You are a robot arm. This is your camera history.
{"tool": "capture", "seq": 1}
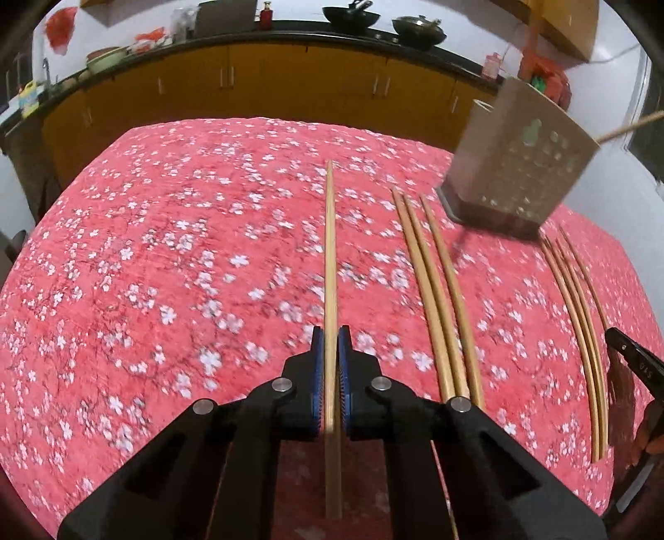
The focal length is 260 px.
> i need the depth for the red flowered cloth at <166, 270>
~14.0cm
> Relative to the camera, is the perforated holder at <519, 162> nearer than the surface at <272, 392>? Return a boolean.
false
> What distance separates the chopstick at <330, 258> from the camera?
~16.2cm
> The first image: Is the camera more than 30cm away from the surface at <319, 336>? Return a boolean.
false
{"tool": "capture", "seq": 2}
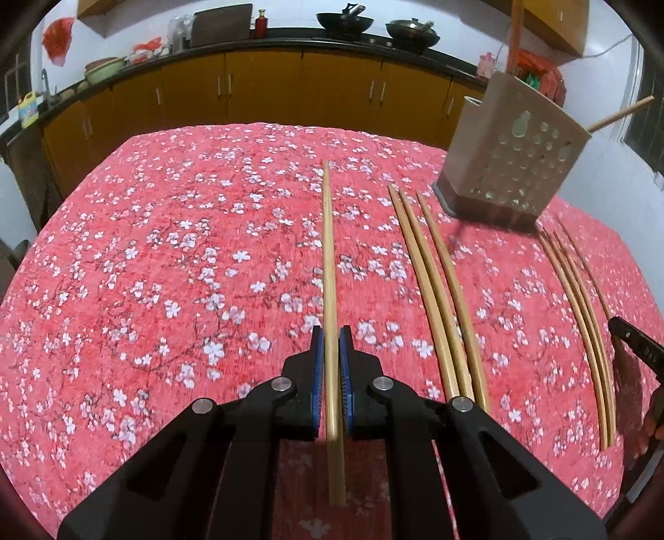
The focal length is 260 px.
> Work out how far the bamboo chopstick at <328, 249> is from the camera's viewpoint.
~16.7cm
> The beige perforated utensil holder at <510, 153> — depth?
~16.1cm
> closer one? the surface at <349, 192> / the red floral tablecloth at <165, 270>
the red floral tablecloth at <165, 270>
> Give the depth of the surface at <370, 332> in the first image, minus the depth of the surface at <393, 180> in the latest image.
-10.6cm
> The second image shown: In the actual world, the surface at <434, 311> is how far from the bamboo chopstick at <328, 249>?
~7.8cm
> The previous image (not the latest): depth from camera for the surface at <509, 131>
~13.6cm
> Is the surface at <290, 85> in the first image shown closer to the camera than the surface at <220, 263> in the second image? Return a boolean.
false
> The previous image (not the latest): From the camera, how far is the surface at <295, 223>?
~18.0cm
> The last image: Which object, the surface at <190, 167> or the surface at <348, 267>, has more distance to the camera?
the surface at <190, 167>
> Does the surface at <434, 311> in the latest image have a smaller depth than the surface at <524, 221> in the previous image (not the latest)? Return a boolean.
true
